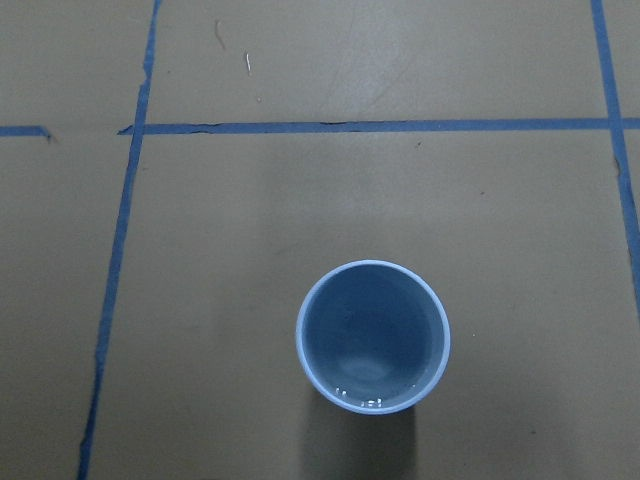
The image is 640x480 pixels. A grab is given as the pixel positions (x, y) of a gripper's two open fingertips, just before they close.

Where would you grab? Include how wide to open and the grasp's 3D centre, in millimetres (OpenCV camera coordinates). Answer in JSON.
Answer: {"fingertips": [[320, 276], [449, 370]], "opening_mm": 90, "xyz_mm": [36, 48, 268]}

